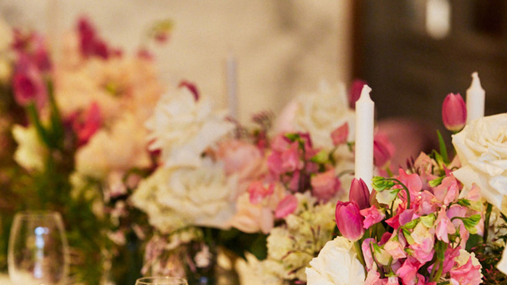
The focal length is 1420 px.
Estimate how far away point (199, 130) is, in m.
2.10
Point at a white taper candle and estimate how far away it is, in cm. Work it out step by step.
Pixel: (364, 137)
Endpoints: (364, 86), (368, 188)
Span in pixels = sqrt((368 - 364)^2 + (188 - 86)^2) = 102 px
Physical span ≈ 11.7 cm
Depth = focal length * physical span / span in pixels = 1420 * 11.7 / 102 = 162.9 cm
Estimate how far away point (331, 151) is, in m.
1.94
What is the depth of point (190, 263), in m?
2.12
